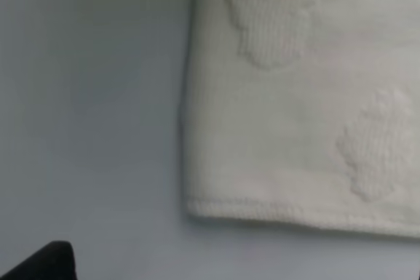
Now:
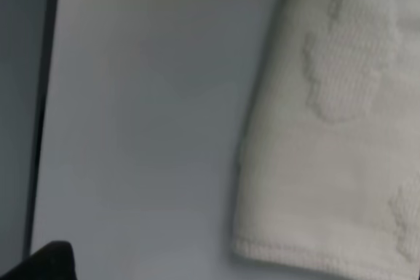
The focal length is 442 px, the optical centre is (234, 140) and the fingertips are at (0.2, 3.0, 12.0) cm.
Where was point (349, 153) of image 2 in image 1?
[288, 99]
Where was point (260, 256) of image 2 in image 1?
[212, 212]
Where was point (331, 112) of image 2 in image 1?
[264, 58]
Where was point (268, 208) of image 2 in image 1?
[214, 163]
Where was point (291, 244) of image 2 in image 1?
[242, 197]
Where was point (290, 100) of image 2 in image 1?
[221, 50]
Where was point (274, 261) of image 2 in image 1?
[227, 216]
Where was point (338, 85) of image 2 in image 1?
[267, 29]
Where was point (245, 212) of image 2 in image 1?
[192, 170]
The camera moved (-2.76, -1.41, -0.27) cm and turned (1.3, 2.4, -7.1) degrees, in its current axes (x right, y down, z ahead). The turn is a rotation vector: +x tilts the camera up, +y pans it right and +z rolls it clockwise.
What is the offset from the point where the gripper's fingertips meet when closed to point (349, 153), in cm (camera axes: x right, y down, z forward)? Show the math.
In image 1: (288, 99)
Lens distortion: small
Corrected for the turn = (288, 99) rotated by (-1.3, -2.4, 7.1) degrees = (273, 115)
Parallax in x = 273 - 349 = -76 px
Pixels from centre = 273 - 234 = 39 px
Depth = (focal length × move right - pixels from centre × move ahead) / parallax = (442 × (-2.76) - 39 × (-0.27)) / (-76) = (-1219.92 - (-10.53)) / (-76) = -1209.39 / (-76) = 15.9 cm
Right of the camera = (x - centre x) × depth / focal length = (349 - 234) × 15.9 / 442 = 4.1 cm
Down from the camera = (y - centre y) × depth / focal length = (153 - 140) × 15.9 / 442 = 0.5 cm
Offset = (right, down, depth) - fingertips = (4.1, 0.5, 15.9) - (0.2, 3.0, 12.0) = (3.9, -2.5, 3.9) cm
Between the fingers? no
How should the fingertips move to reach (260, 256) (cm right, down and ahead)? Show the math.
In image 1: (212, 212)
Lens distortion: small
Corrected for the turn = (212, 212) rotated by (-1.3, -2.4, 7.1) degrees = (184, 218)
Parallax in x = 184 - 260 = -76 px
Pixels from centre = 184 - 234 = -50 px
Depth = (focal length × move right - pixels from centre × move ahead) / parallax = (442 × (-2.76) - (-50) × (-0.27)) / (-76) = (-1219.92 - 13.5) / (-76) = -1233.42 / (-76) = 16.2 cm
Right of the camera = (x - centre x) × depth / focal length = (260 - 234) × 16.2 / 442 = 1.0 cm
Down from the camera = (y - centre y) × depth / focal length = (256 - 140) × 16.2 / 442 = 4.3 cm
Offset = (right, down, depth) - fingertips = (1.0, 4.3, 16.2) - (0.2, 3.0, 12.0) = (0.8, 1.3, 4.2) cm
Between the fingers? no
